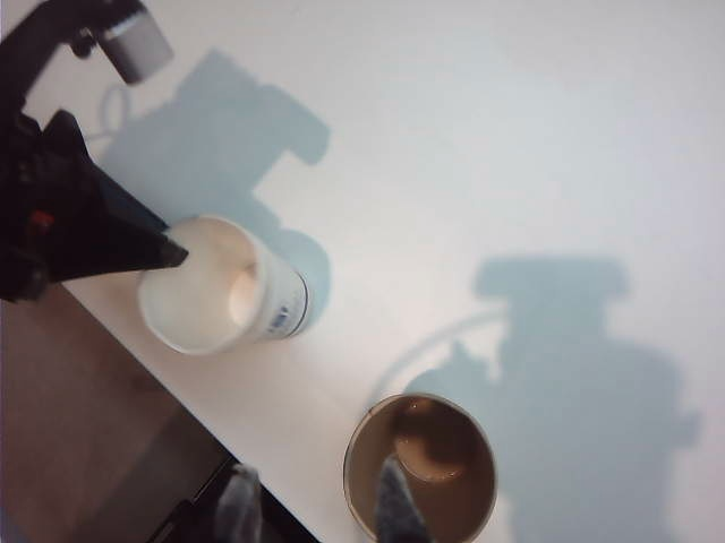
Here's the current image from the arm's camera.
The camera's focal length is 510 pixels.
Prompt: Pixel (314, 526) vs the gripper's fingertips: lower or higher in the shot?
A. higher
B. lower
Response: B

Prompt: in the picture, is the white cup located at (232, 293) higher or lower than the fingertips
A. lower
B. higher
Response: B

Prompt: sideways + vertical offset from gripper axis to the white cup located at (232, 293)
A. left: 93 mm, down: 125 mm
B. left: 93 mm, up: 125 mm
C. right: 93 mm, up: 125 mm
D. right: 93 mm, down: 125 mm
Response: A

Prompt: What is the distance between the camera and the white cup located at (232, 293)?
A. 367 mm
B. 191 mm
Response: A

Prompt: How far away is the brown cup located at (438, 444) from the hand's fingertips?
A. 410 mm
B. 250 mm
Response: B

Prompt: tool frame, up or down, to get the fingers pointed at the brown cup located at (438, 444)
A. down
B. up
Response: A

